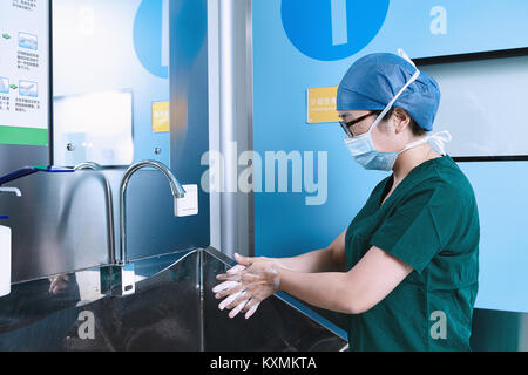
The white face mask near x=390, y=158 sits 142 cm from the camera.
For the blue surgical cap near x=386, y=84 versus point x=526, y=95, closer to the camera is the blue surgical cap near x=386, y=84.
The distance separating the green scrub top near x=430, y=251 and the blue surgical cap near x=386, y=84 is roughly 40 cm.
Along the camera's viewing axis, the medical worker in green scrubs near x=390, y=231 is 124 cm out.
